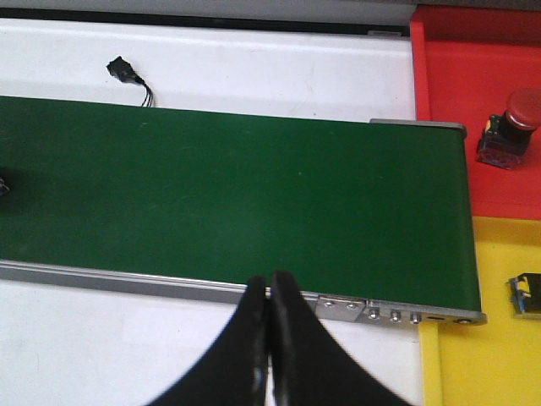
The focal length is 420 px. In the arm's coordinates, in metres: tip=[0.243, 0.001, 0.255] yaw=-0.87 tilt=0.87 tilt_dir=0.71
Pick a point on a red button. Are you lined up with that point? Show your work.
Red button: at (525, 101)
Where the gripper would land, going straight down: (284, 384)
Gap right in the image ≈ 0.206 m
Gap up in the image ≈ 0.202 m
Image right, in the arm's axes = (cos(yaw), sin(yaw)) = (cos(-0.87), sin(-0.87)) = (0.645, -0.764)
Image up, in the arm's axes = (-sin(yaw), cos(yaw)) = (0.764, 0.645)
Move = gap right × image right + gap up × image up = 0.206 × (0.645, -0.764) + 0.202 × (0.764, 0.645) = (0.287, -0.027) m
New position = tip + move = (0.243, 0.001) + (0.287, -0.027) = (0.530, -0.026) m
Distance to move = √(0.287² + (-0.027)²) = 0.288 m
Lined up (within 0.02 m)? 0.288 ≥ 0.02, so no
